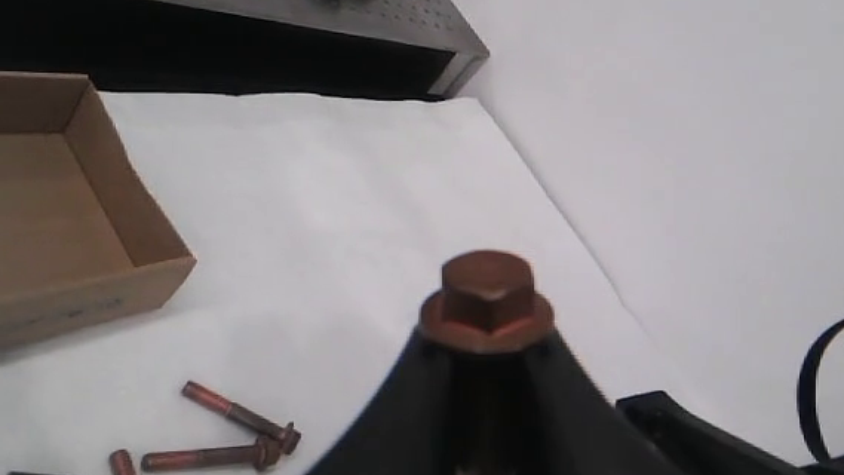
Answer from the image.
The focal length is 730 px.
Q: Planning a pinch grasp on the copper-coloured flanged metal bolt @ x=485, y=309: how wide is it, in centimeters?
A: 1.8 centimeters
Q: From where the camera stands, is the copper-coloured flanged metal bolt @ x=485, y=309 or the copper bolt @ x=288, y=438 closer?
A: The copper-coloured flanged metal bolt
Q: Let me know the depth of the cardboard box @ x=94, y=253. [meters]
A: 0.428 meters
